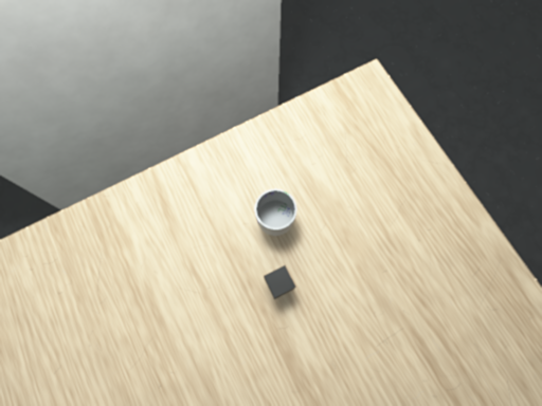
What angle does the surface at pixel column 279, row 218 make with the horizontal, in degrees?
approx. 0 degrees
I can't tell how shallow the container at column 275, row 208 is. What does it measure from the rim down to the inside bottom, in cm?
approx. 4 centimeters
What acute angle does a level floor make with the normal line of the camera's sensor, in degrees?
approx. 73 degrees
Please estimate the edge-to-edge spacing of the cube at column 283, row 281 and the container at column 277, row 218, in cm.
approx. 4 centimeters
